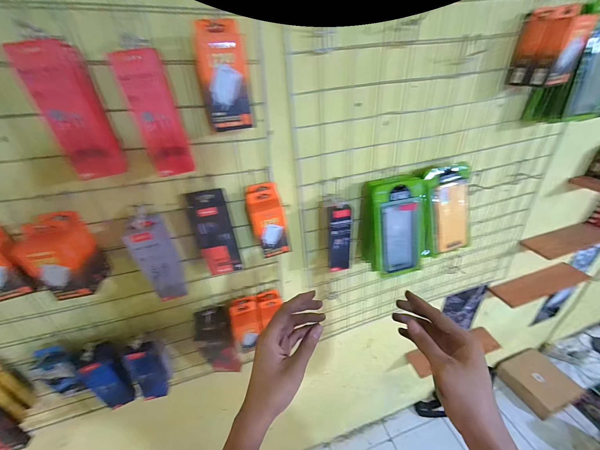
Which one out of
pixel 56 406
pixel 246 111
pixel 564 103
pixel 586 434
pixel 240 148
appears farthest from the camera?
pixel 586 434

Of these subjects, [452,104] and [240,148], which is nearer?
[240,148]

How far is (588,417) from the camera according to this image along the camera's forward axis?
126.4 cm

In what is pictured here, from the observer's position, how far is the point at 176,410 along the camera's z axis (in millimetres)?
834

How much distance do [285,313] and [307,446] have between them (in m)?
1.315

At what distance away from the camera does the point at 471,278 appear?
0.869 m

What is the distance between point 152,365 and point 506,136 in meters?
0.991

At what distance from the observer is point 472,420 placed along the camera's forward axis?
262 millimetres

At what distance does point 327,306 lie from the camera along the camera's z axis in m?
0.720

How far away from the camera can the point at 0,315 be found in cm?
44.4

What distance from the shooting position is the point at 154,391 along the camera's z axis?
585 millimetres

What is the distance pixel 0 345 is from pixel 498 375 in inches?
76.71

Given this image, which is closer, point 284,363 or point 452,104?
point 284,363

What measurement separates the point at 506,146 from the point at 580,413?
158.1cm

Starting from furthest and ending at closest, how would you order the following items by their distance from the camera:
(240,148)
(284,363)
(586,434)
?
(586,434) > (240,148) > (284,363)

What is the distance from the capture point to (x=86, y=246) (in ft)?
1.303

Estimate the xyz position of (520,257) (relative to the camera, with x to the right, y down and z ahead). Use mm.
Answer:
(779, 114, 892)

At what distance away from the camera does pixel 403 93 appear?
0.490m

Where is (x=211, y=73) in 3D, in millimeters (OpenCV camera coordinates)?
(-109, -185, 309)

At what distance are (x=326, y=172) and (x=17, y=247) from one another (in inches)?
20.15

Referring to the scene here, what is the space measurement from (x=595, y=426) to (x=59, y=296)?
217.8cm

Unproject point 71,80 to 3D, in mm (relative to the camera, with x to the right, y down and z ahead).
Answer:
(-262, -165, 289)

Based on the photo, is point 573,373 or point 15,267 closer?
point 15,267
